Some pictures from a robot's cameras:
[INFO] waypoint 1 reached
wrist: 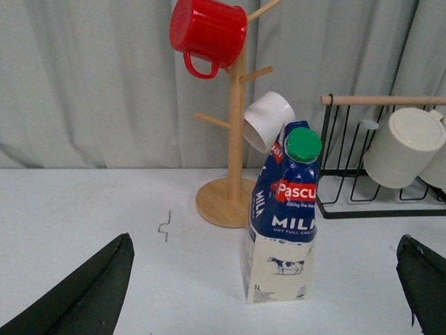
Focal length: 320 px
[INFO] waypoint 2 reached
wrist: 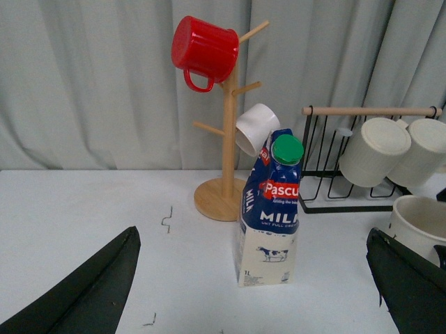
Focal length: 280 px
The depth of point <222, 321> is 332 mm.
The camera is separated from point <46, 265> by 400 mm.
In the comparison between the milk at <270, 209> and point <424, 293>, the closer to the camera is point <424, 293>.
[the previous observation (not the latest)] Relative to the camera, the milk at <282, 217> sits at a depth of 281 mm.
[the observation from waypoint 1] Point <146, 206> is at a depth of 532 mm.
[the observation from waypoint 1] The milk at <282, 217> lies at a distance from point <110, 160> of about 432 mm.
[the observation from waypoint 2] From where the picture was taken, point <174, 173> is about 620 mm away.
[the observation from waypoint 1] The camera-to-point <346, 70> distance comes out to 523 mm.
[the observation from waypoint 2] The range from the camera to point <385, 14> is 462 mm.
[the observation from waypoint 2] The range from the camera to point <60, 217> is 489 mm.
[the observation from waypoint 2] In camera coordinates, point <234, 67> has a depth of 374 mm.
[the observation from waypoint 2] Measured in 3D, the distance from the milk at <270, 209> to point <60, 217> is 397 mm.
